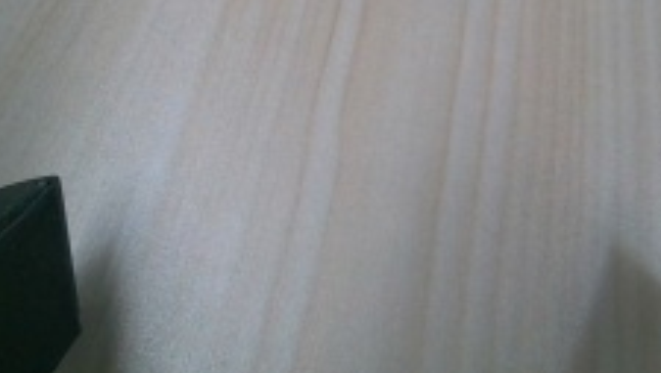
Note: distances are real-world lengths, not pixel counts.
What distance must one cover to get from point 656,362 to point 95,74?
104 mm

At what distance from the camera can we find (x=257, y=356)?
94mm

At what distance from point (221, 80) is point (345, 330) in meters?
0.05

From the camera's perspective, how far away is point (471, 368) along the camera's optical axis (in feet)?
0.31

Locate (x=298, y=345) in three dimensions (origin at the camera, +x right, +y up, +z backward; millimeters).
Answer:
(-5, -23, -95)

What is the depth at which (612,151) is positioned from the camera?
111 mm

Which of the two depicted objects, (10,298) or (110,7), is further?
(110,7)

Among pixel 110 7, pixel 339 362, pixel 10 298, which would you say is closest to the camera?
pixel 10 298

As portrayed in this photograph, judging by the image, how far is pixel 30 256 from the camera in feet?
0.24

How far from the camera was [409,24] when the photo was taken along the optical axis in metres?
0.12

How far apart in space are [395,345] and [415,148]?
0.03 m

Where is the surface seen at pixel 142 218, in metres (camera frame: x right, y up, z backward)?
(-0.030, -0.005, -0.103)

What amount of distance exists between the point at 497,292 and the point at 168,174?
56 millimetres

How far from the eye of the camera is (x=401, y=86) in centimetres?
11.5

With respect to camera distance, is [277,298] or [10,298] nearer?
[10,298]

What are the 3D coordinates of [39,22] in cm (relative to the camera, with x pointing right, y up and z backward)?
(-5.6, 3.1, -11.8)

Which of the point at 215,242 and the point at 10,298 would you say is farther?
the point at 215,242

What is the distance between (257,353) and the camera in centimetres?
9.5

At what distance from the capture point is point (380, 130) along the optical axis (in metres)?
0.11

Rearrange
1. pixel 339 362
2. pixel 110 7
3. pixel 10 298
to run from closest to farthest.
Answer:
1. pixel 10 298
2. pixel 339 362
3. pixel 110 7

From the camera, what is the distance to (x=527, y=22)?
0.12 m

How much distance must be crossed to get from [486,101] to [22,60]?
0.09 meters
